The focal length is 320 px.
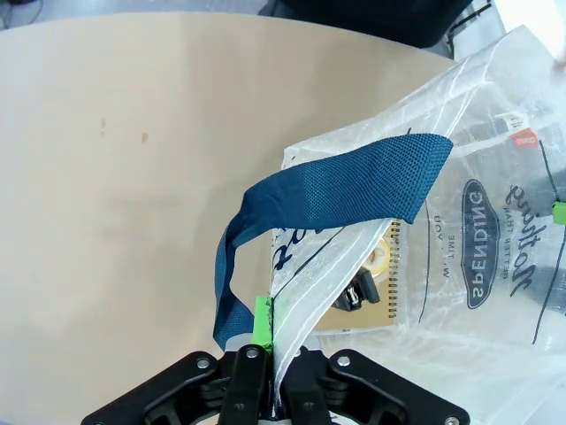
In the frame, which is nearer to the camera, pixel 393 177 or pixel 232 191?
pixel 393 177

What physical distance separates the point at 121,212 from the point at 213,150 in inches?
5.23

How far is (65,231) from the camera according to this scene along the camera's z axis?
32.7 cm

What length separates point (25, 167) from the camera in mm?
309

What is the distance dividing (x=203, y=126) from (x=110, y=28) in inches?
7.74

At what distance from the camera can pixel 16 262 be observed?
0.307m

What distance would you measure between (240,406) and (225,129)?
0.344m

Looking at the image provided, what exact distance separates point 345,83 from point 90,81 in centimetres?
33.8

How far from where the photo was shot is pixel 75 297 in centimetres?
33.0

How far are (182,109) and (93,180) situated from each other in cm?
13.8

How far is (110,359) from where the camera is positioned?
13.45 inches

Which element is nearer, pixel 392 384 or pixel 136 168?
pixel 392 384

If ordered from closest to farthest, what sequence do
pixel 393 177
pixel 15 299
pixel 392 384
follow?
pixel 392 384, pixel 393 177, pixel 15 299

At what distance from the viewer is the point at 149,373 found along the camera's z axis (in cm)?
35.5

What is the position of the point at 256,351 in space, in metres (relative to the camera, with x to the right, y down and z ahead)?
(-0.009, 0.044, 0.100)

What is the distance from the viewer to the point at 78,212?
1.087ft

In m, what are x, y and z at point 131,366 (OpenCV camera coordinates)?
(-0.194, 0.191, 0.349)

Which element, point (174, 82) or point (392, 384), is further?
point (174, 82)

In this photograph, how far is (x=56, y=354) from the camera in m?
0.321

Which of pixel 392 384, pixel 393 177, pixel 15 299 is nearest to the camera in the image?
pixel 392 384

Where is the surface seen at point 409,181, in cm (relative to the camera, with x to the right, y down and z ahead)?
(4.4, -1.2, 10.4)

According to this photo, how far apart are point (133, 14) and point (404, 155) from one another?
41.9 cm

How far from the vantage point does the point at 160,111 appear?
354 millimetres
